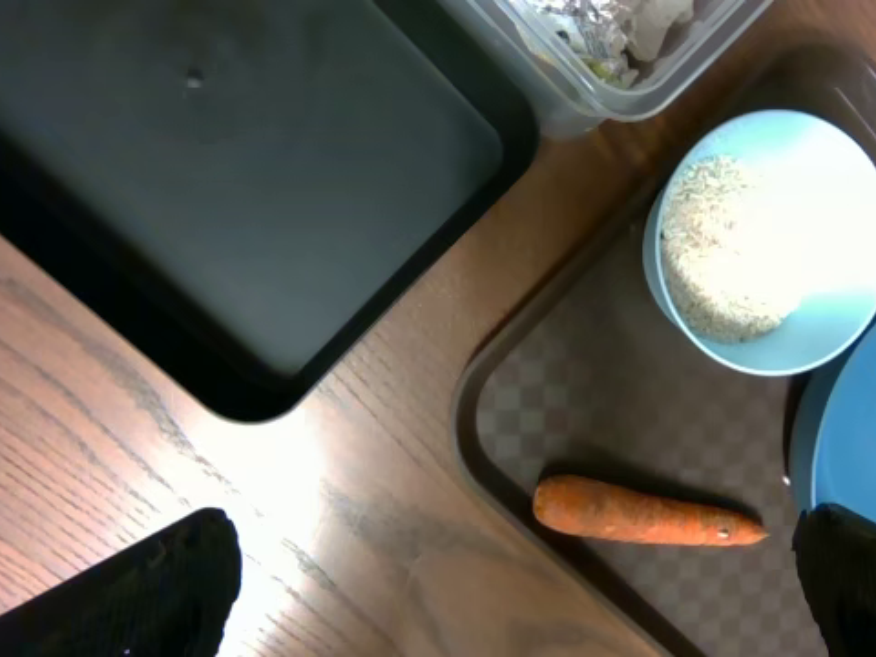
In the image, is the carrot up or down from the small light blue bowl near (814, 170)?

down

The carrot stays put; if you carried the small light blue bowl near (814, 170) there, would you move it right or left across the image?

left

